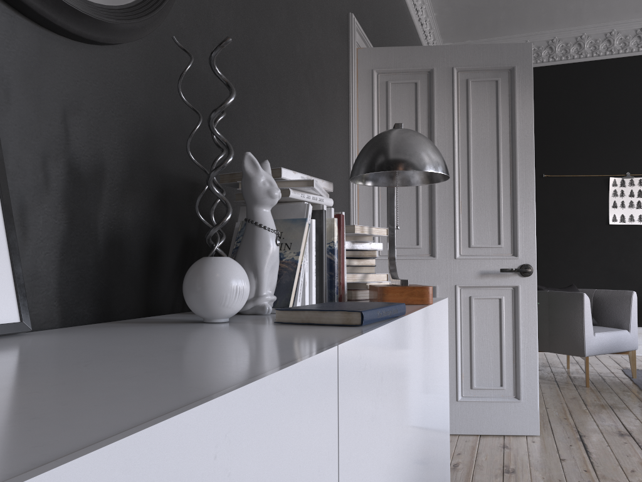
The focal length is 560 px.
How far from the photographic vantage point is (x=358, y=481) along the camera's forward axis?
0.86 metres

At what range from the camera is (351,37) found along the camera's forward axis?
3.31 metres

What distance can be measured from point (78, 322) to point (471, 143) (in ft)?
9.10

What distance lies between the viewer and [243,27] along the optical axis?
6.50ft

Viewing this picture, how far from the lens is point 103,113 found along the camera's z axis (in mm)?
1286

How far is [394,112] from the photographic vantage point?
11.3 feet

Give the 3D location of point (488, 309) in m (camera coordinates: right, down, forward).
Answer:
(1.02, 0.35, 3.37)

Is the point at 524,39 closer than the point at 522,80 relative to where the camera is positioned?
No

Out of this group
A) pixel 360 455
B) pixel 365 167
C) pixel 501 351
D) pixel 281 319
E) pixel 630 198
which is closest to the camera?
pixel 360 455

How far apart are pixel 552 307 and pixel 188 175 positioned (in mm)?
4217

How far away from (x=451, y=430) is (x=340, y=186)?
63.1 inches

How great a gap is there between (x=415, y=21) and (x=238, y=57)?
4254 millimetres

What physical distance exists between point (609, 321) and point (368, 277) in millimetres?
4083

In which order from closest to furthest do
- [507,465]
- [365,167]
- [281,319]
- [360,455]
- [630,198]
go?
[360,455] < [281,319] < [365,167] < [507,465] < [630,198]

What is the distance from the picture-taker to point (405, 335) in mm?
1274

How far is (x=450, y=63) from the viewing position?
3.42m

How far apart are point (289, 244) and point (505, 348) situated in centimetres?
231

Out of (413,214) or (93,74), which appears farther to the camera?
(413,214)

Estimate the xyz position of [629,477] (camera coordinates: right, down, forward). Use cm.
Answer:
(147, 107, 264)

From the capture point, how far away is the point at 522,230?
132 inches

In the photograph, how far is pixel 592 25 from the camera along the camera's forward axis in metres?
6.62

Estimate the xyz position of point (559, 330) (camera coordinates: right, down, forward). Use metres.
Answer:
(2.10, 0.69, 4.89)

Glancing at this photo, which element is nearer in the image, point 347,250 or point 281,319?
point 281,319
